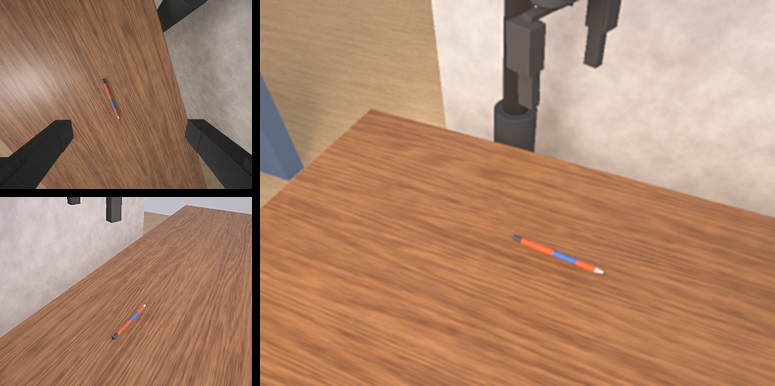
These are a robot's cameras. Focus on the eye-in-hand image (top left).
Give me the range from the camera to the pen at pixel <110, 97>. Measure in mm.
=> It's 342 mm away.
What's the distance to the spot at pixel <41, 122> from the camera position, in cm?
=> It's about 37.7 cm away.
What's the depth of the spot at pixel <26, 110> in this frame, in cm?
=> The depth is 36.3 cm.
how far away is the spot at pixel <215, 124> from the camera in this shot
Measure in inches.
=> Approximately 30.4 in.
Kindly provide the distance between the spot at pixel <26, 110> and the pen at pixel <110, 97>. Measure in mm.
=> I'd say 288 mm.
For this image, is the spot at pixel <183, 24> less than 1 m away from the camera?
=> yes
